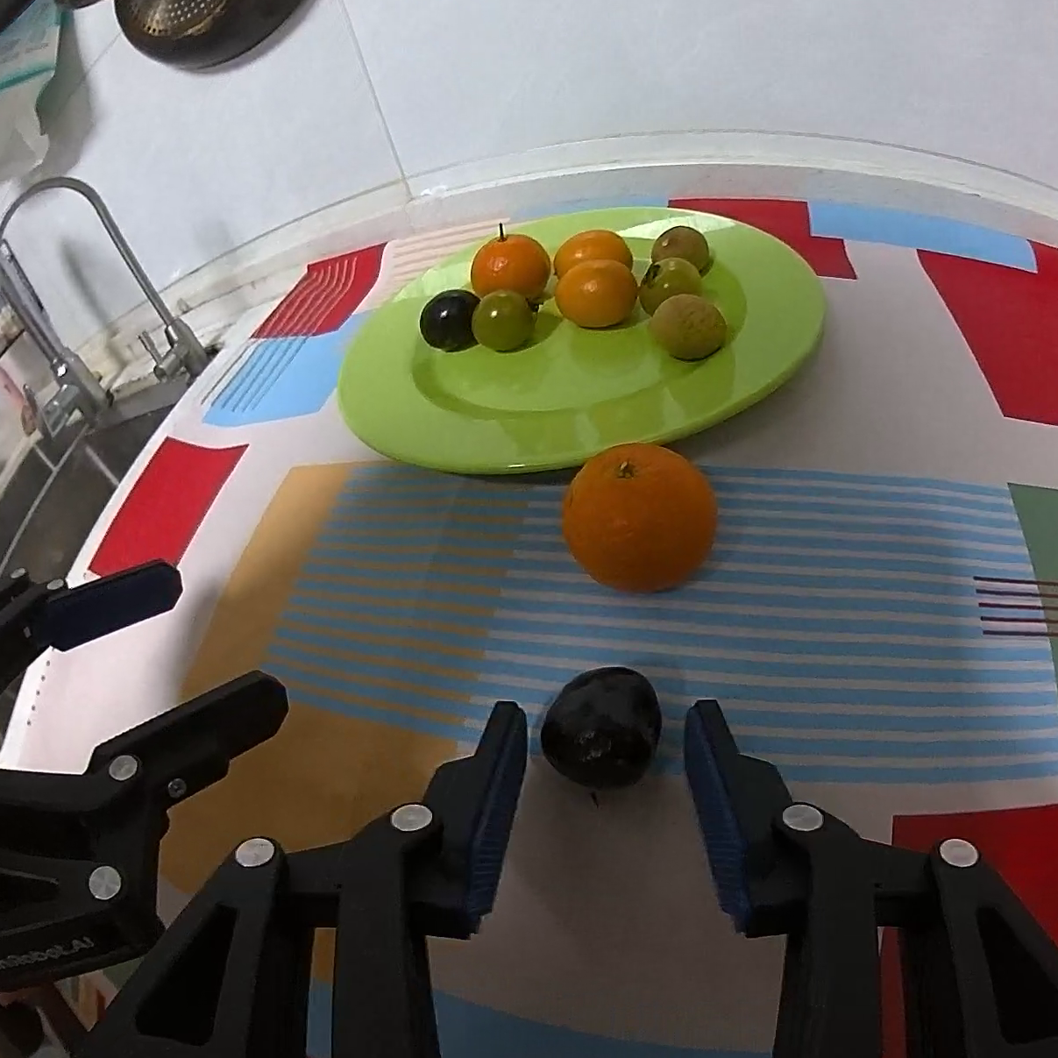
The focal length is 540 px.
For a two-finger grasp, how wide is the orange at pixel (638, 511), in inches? 1.6 in
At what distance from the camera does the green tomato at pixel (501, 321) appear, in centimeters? 20.7 cm
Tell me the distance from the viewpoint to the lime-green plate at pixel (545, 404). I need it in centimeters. 19.6 cm
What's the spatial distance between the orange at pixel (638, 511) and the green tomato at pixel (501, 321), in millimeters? 130 mm
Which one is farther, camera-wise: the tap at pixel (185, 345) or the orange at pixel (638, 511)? The tap
